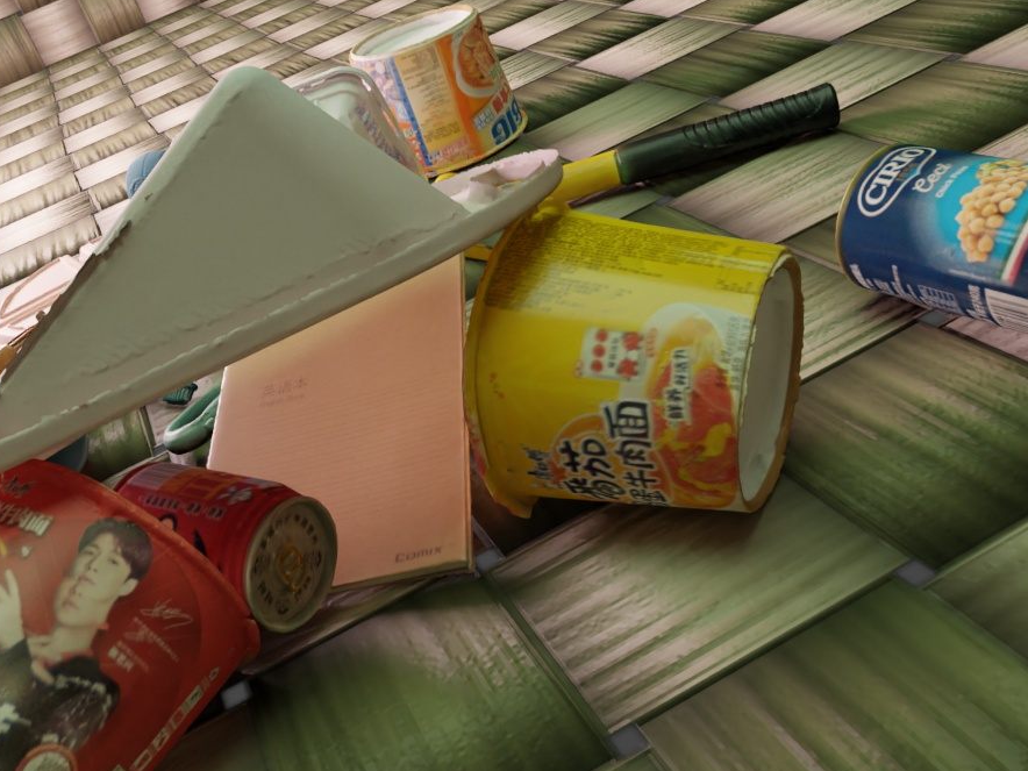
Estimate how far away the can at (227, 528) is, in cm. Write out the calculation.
Edges: (143, 464), (310, 619)
Actual size ≈ 10.3 cm
Size in the image = sqrt((310 - 143)^2 + (619 - 464)^2) = 228 px
Focal length ≈ 1070 px
Depth = focal length * actual size / size in the image = 1070 * 10.3 / 228 = 48.3 cm
